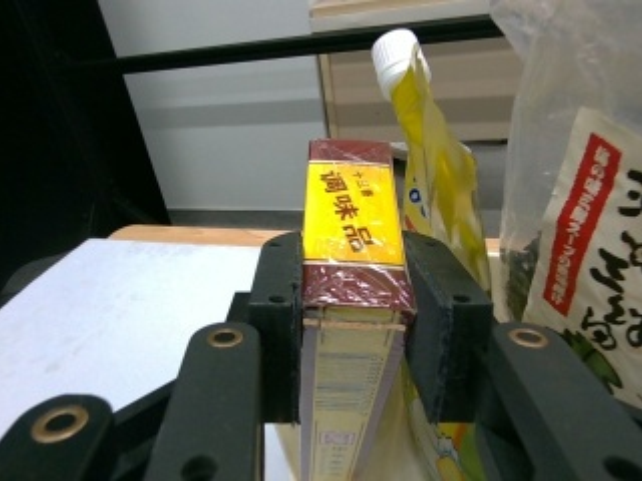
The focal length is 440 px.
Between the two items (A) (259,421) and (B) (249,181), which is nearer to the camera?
(A) (259,421)

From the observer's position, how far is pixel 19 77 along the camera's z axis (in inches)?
47.82

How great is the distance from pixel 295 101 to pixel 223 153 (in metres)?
0.34

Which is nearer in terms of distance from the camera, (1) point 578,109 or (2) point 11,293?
(1) point 578,109

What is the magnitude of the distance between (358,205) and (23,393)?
348mm

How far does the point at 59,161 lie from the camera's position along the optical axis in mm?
1375

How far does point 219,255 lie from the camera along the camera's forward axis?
0.46m

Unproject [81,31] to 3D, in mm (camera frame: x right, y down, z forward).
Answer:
(-636, -557, 1133)

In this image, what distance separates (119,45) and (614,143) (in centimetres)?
160.0

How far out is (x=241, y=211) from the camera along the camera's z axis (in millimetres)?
1664

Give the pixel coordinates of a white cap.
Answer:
(394, 57)

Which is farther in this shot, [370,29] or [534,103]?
[370,29]

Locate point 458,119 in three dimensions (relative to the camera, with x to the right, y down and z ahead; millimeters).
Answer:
(416, -368, 1327)

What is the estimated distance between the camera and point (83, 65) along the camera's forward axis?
1.16 m

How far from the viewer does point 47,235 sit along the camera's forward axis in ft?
4.62

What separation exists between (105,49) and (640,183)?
1.32 m

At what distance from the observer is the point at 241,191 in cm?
161.3

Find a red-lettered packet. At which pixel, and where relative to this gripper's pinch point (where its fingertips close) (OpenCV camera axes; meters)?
(628, 261), offset (0.097, 0.001, 0.035)

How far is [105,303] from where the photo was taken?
413 millimetres
